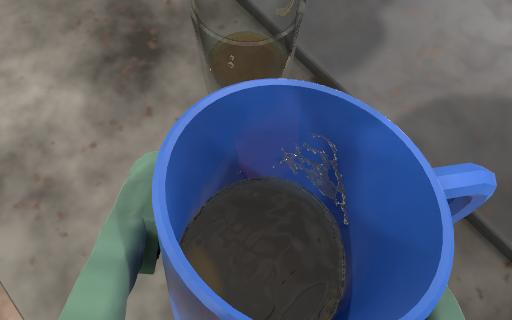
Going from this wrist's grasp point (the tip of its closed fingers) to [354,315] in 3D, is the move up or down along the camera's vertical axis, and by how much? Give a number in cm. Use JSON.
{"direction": "down", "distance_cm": 3.2}

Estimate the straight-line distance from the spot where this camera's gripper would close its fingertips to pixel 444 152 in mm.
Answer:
167

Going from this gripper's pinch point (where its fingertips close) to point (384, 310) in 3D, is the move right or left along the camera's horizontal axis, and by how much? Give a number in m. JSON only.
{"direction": "right", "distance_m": 0.027}

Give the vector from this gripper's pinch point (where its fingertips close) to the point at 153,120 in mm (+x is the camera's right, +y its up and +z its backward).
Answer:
(-88, 52, -119)

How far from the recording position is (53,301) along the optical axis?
0.212 meters

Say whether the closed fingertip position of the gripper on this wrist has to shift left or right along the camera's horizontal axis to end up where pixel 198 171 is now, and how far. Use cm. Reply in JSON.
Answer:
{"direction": "left", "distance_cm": 3.0}

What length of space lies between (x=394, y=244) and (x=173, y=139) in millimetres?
79

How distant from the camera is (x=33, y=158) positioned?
9.48 inches

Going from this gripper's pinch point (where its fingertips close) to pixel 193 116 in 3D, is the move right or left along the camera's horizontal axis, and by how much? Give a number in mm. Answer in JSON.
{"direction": "left", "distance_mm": 26}

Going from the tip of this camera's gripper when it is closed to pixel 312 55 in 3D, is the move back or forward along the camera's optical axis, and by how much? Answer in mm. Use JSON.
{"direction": "forward", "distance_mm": 124}

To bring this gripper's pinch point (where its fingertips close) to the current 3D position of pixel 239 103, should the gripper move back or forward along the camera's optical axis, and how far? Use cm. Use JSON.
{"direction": "back", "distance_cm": 2.7}

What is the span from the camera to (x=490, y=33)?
27.0 centimetres

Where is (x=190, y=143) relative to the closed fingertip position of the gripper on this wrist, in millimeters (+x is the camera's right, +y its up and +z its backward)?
(-29, 26, 34)

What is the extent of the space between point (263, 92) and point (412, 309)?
0.240ft

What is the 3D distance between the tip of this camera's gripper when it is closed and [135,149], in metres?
0.152

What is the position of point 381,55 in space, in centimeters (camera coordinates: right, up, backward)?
(10.1, 8.4, -26.0)

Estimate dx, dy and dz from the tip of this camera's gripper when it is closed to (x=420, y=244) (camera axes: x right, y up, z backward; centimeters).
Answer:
(3.9, -0.3, 4.1)

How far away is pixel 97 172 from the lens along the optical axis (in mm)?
239

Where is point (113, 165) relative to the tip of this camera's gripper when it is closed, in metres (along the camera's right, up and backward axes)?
(-0.114, 0.017, -0.107)

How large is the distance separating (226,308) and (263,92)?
68mm
